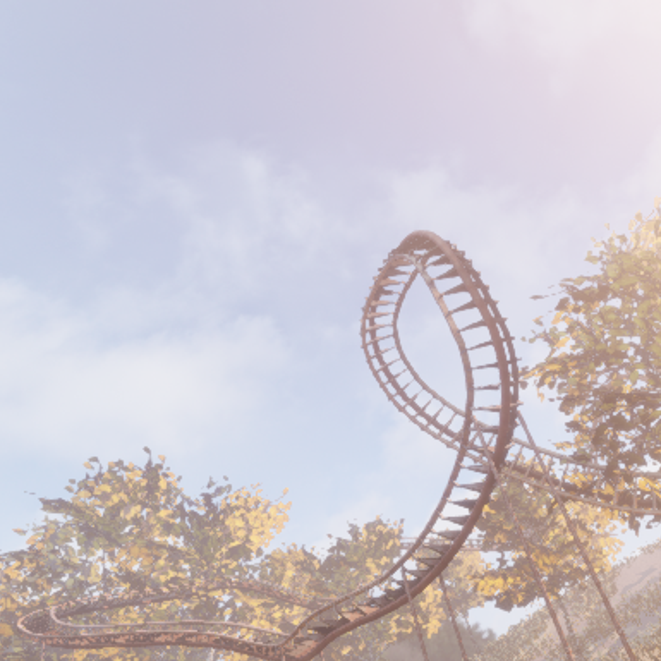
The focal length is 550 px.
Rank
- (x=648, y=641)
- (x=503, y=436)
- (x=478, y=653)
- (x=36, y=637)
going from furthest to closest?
1. (x=478, y=653)
2. (x=36, y=637)
3. (x=648, y=641)
4. (x=503, y=436)

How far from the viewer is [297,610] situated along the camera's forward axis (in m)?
69.6

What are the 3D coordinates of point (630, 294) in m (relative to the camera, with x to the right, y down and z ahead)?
(15.31, -1.81, 25.76)

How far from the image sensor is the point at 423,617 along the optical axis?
182ft

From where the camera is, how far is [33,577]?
2917 inches

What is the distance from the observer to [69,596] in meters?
74.9

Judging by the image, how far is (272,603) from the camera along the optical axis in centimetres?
6980

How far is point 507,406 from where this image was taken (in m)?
19.7

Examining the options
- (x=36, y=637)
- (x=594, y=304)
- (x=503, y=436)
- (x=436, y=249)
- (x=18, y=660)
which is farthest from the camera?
(x=18, y=660)

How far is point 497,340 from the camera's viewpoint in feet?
64.8

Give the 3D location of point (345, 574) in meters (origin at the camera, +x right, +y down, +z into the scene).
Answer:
(2.27, 27.00, 61.97)

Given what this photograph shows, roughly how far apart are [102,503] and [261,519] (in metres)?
19.9

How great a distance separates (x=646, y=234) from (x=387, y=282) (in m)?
15.1

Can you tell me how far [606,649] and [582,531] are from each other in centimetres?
1158

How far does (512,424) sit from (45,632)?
137ft

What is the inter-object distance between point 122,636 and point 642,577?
5171 cm

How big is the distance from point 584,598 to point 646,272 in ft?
168

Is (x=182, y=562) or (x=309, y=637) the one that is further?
(x=182, y=562)

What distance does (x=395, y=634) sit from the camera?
188 ft

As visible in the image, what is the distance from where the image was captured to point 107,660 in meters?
61.9

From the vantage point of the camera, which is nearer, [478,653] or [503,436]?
[503,436]

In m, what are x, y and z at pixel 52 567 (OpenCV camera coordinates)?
(-32.26, 28.30, 72.65)

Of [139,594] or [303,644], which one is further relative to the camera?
[139,594]
